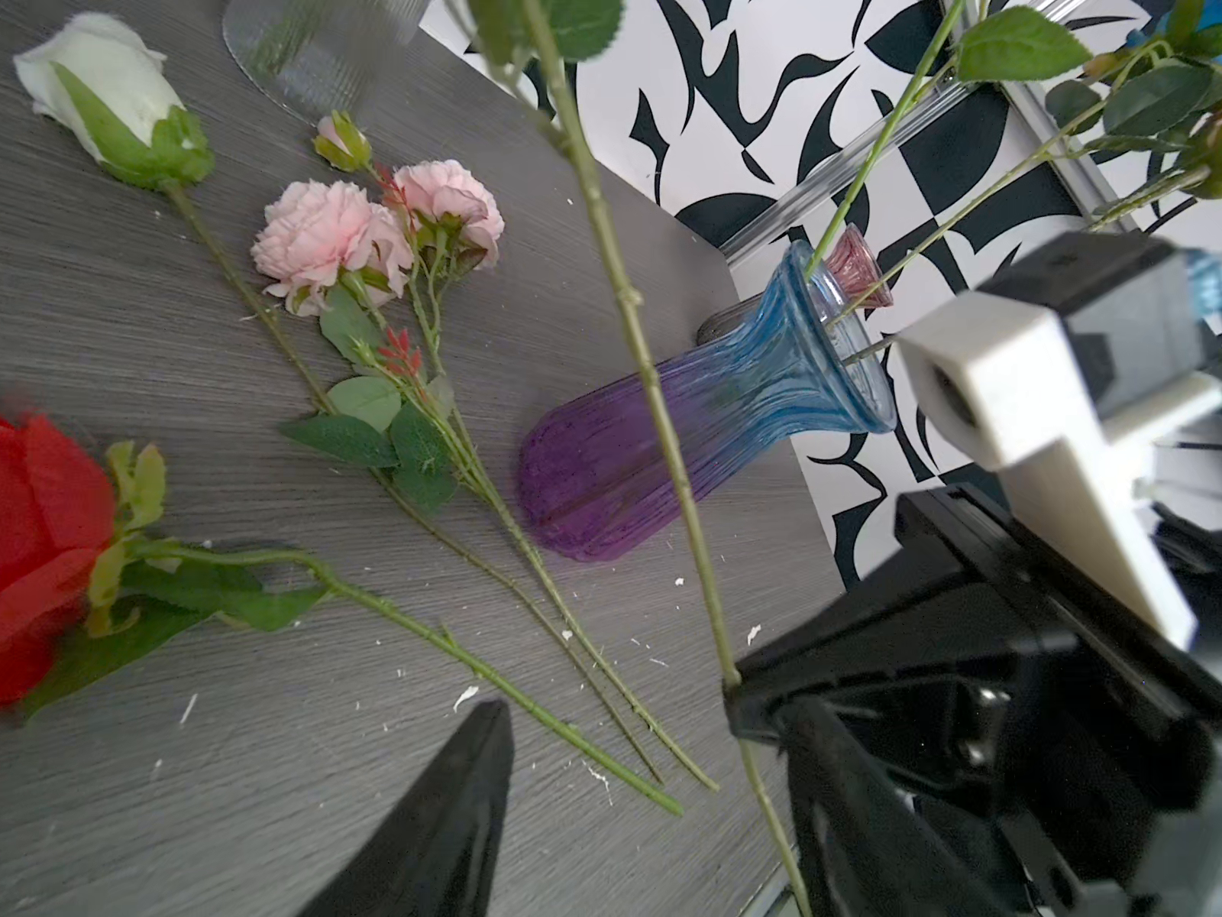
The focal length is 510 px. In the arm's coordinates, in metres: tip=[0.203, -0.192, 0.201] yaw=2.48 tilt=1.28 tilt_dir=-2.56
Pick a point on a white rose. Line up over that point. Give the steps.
White rose: pixel (93, 78)
Going straight down, the gripper lands at: (270, 815)
Error right in the picture ≈ -0.173 m
Error up in the picture ≈ 0.224 m
Picture right, in the arm's axes = (cos(yaw), sin(yaw)) = (cos(2.48), sin(2.48)) = (-0.789, 0.614)
Picture up, in the arm's axes = (-sin(yaw), cos(yaw)) = (-0.614, -0.789)
Move = error right × picture right + error up × picture up = -0.173 × (-0.789, 0.614) + 0.224 × (-0.614, -0.789) = (-0.001, -0.283) m
Goal = tip + move = (0.203, -0.192) + (-0.001, -0.283) = (0.202, -0.475) m
Distance to move = √((-0.001)² + (-0.283)²) = 0.283 m
Lined up before the move (within 0.02 m)? 0.283 ≥ 0.02, so no
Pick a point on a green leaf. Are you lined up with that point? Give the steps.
Green leaf: pixel (1015, 46)
Going straight down, the gripper lands at: (270, 815)
Error right in the picture ≈ 0.077 m
Error up in the picture ≈ 0.223 m
Picture right, in the arm's axes = (cos(yaw), sin(yaw)) = (cos(2.48), sin(2.48)) = (-0.789, 0.614)
Picture up, in the arm's axes = (-sin(yaw), cos(yaw)) = (-0.614, -0.789)
Move = error right × picture right + error up × picture up = 0.077 × (-0.789, 0.614) + 0.223 × (-0.614, -0.789) = (-0.198, -0.129) m
Goal = tip + move = (0.203, -0.192) + (-0.198, -0.129) = (0.005, -0.321) m
Distance to move = √((-0.198)² + (-0.129)²) = 0.236 m
Lined up (within 0.02 m)? 0.236 ≥ 0.02, so no
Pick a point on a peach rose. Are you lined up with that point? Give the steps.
Peach rose: pixel (439, 186)
Going straight down, the gripper lands at: (270, 815)
Error right in the picture ≈ -0.045 m, after correcting for the viewing angle (in raw pixels, the point is right of the landing spot)
Error up in the picture ≈ 0.308 m
Picture right, in the arm's axes = (cos(yaw), sin(yaw)) = (cos(2.48), sin(2.48)) = (-0.789, 0.614)
Picture up, in the arm's axes = (-sin(yaw), cos(yaw)) = (-0.614, -0.789)
Move = error right × picture right + error up × picture up = -0.045 × (-0.789, 0.614) + 0.308 × (-0.614, -0.789) = (-0.154, -0.271) m
Goal = tip + move = (0.203, -0.192) + (-0.154, -0.271) = (0.049, -0.463) m
Distance to move = √((-0.154)² + (-0.271)²) = 0.312 m
Lined up (within 0.02 m)? 0.312 ≥ 0.02, so no
